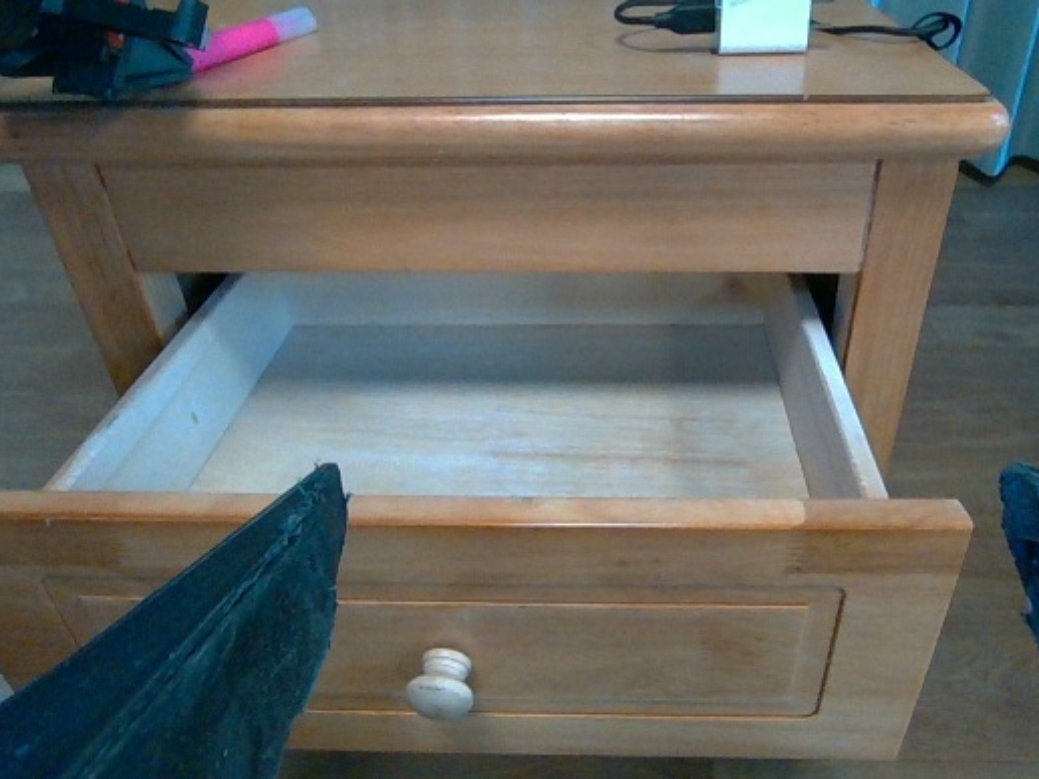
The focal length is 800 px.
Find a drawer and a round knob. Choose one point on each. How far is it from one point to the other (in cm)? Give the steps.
Drawer: pixel (685, 622), depth ≈ 29.0 cm
Round knob: pixel (439, 693), depth ≈ 28.6 cm
Gap across the image ≈ 9.2 cm
Depth gap = 29.0 − 28.6 = 0.4 cm
Total distance = √(gap across the image² + depth gap²) = √(9.2² + 0.4²) = 9.2 cm
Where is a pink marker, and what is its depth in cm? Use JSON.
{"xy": [256, 35], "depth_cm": 44.8}
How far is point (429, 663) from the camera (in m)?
0.297
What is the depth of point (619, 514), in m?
0.270
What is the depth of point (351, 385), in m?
0.503
